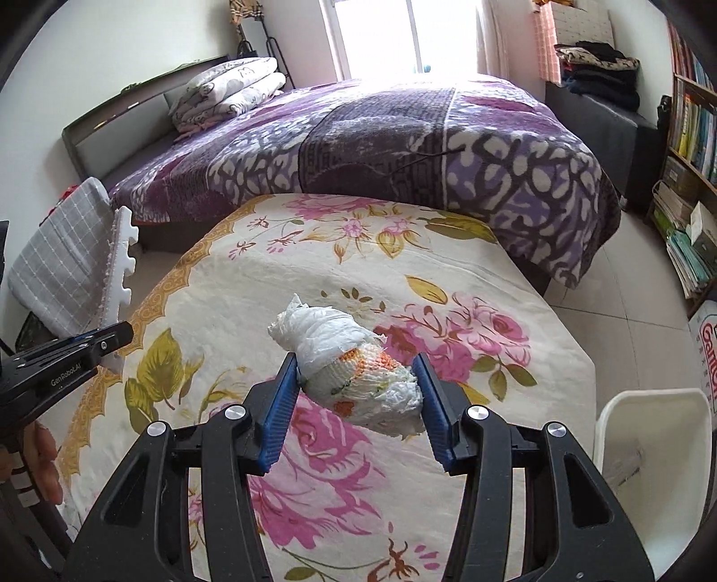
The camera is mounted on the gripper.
From where this photo was taken, how far away is the spot at 403,477? [centimeters] Return JSON.
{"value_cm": 17.1}
whether the purple blanket @ 403,143 is farther from the viewer than the crumpled white paper wad @ 354,370
Return JSON.
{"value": true}
Can you tell if the spot at 523,387 is closer to the camera than the floral cloth @ 403,278? Return JSON.
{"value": true}
Which is nearest the camera out of the spot at 512,374 and the spot at 540,233? Return JSON.
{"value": "spot at 512,374"}
Compute the depth of the spot at 230,93 in camera coordinates. [centimeters] Return JSON.
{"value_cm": 117.6}
Need depth of the spot at 311,231 from the camera. [centimeters] Return JSON.
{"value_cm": 37.8}
